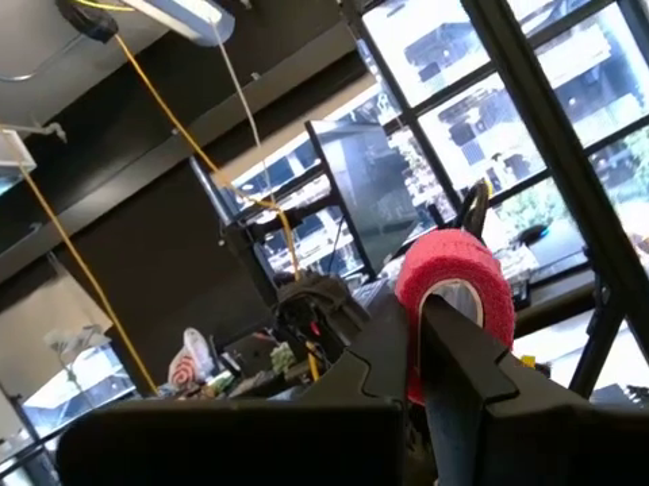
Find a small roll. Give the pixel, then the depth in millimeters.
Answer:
(461, 280), 99 millimeters

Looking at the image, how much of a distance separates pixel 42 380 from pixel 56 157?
1898 millimetres

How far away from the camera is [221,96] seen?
10.837 feet

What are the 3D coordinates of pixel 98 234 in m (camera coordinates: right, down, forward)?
(-1.811, -0.069, 3.689)

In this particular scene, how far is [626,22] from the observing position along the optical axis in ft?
8.735

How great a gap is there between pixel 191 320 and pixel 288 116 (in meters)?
1.760

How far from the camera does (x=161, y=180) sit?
354.5cm

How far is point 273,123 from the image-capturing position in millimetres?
3290

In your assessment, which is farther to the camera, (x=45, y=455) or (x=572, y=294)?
(x=45, y=455)

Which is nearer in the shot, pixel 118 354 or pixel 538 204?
pixel 538 204

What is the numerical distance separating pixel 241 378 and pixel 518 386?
2.411 m

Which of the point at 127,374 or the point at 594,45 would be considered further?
the point at 127,374

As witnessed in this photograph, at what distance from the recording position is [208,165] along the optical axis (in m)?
3.442

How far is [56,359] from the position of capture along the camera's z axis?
3896 millimetres

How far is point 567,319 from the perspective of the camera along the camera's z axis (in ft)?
2.785

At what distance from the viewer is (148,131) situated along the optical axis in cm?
347.7

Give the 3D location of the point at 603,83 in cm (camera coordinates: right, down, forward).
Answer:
(188.6, -108.5, 277.0)

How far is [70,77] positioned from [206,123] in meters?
0.949
